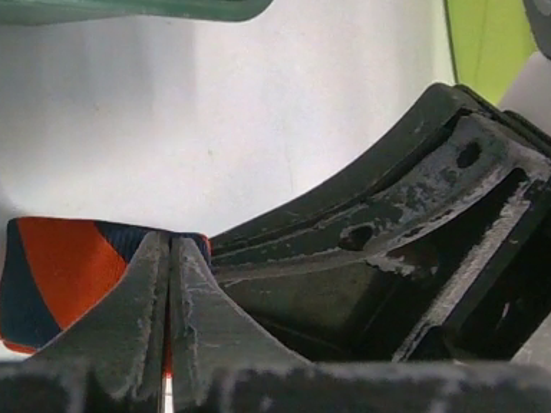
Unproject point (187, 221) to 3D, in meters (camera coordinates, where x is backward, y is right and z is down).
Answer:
(-0.270, -0.040, 0.007)

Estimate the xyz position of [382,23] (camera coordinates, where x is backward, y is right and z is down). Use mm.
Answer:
(-435, 72, -126)

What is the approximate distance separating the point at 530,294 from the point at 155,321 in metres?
0.104

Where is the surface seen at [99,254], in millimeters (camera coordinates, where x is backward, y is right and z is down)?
(-176, -52, 14)

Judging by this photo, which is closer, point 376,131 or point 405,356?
point 405,356

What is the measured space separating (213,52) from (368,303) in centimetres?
14.9

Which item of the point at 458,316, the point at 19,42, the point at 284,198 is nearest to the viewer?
the point at 458,316

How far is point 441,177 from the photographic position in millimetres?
160

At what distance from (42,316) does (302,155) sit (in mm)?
207

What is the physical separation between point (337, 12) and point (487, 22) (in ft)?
0.636

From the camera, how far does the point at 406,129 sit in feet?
0.594

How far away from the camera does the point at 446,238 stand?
161mm

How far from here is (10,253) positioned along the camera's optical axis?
0.610 ft

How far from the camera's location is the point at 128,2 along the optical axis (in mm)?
119

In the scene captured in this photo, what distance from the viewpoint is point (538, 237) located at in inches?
6.13

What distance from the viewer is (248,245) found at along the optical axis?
177 mm

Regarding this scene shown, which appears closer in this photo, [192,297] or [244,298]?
[192,297]

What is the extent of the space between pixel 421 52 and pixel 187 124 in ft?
0.962

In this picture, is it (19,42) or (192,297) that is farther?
(19,42)

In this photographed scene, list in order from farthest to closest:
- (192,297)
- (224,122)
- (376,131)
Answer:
1. (376,131)
2. (224,122)
3. (192,297)

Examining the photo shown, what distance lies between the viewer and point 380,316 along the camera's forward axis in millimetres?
177

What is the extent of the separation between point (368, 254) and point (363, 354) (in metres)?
0.037

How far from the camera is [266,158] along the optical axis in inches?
12.62
